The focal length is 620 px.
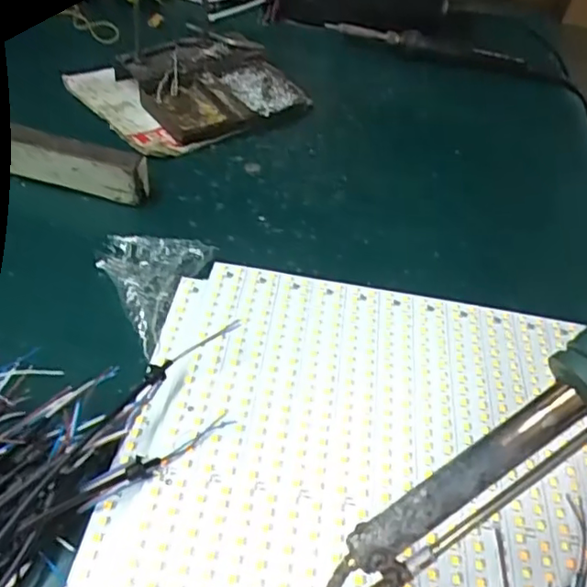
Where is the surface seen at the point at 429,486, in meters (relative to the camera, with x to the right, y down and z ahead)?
(0.042, 0.059, 0.189)

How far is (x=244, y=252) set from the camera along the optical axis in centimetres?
36.2

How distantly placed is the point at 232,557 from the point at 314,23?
0.49 m

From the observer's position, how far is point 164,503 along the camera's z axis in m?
0.24

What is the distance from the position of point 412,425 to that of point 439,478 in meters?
0.09

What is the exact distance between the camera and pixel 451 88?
1.736 feet

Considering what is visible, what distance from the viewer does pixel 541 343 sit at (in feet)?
1.04

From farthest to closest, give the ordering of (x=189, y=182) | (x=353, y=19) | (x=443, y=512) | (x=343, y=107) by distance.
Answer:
(x=353, y=19), (x=343, y=107), (x=189, y=182), (x=443, y=512)

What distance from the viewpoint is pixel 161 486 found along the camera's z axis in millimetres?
241

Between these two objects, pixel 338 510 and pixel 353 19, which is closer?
pixel 338 510

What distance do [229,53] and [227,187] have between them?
0.473 feet

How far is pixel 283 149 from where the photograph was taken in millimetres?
446

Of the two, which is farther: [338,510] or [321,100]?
[321,100]

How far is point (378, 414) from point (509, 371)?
0.07 m

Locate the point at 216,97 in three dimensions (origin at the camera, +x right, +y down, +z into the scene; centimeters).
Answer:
(-5.7, -14.6, 45.8)

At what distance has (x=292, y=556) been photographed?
0.23m

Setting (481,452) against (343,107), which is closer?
(481,452)

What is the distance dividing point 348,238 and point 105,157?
15.4 cm

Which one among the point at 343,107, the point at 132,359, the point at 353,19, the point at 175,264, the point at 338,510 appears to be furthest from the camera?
the point at 353,19

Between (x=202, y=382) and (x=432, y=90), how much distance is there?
1.198 ft

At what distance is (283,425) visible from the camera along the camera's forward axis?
0.876 feet

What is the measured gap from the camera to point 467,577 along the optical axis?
230mm

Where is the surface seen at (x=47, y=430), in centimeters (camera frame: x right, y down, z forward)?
(-10.0, 5.6, 25.1)
